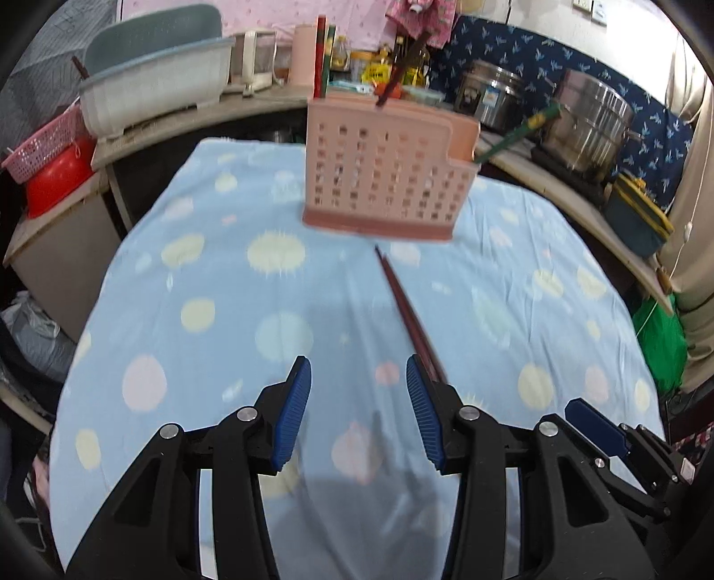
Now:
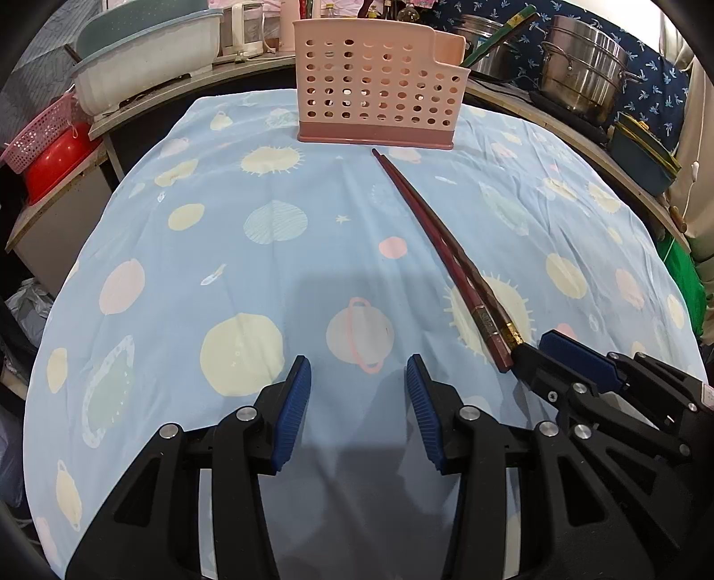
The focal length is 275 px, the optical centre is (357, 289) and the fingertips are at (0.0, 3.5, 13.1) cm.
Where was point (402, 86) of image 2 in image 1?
[411, 181]
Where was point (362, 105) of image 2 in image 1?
[369, 197]
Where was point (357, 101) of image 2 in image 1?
[364, 194]
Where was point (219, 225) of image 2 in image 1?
[231, 334]
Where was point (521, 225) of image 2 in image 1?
[504, 336]
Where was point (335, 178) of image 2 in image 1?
[338, 286]
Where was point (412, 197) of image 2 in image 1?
[408, 311]
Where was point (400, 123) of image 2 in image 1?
[405, 217]
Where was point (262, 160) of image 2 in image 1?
[268, 251]
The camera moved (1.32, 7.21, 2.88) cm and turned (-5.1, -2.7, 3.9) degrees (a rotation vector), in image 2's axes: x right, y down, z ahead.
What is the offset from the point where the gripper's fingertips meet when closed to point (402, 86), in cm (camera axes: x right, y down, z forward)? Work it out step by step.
In image 1: (411, 181)
Lens distortion: too large to triangulate
Depth by eye ≈ 22.4 cm
Right of the camera ≈ 4.6 cm
Down from the camera ≈ -21.0 cm
From the fingertips = (right, down, depth) - fingertips = (4.6, -21.0, 22.4) - (0.0, 3.5, 13.1) = (4.6, -24.5, 9.3) cm
If I closed now, would that point be between the fingertips? no
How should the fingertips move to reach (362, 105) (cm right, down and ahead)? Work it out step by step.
In image 1: (369, 197)
Lens distortion: too large to triangulate
Depth by eye ≈ 24.5 cm
Right of the camera ≈ 0.5 cm
Down from the camera ≈ -19.6 cm
From the fingertips = (right, down, depth) - fingertips = (0.5, -19.6, 24.5) - (0.0, 3.5, 13.1) = (0.5, -23.1, 11.4) cm
If I closed now, would that point be between the fingertips? no
